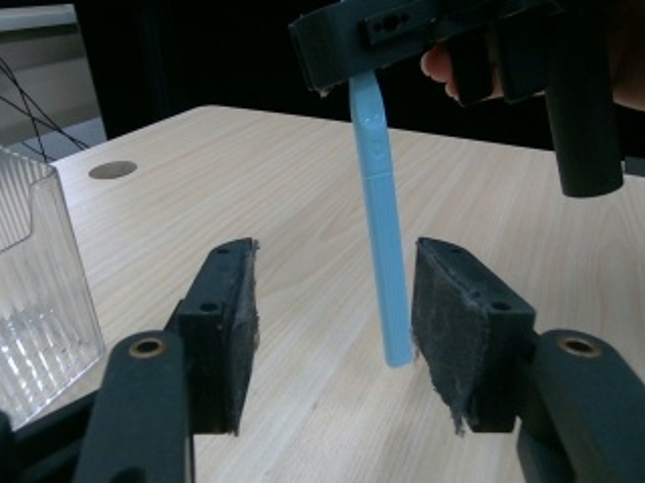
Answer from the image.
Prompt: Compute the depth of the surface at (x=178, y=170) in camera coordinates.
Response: The depth is 44.5 cm.

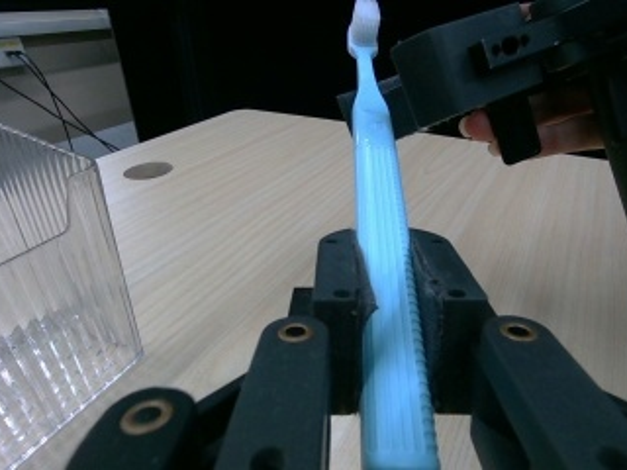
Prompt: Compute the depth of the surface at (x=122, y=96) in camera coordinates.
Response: The depth is 170.3 cm.

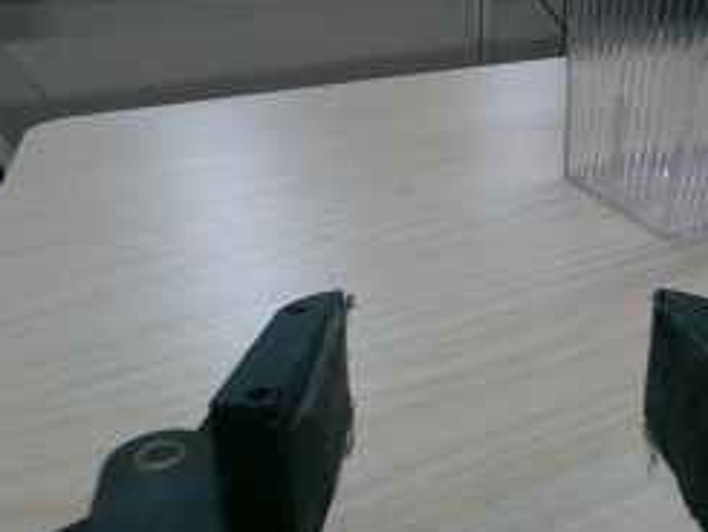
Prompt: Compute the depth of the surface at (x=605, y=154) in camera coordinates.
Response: The depth is 27.2 cm.

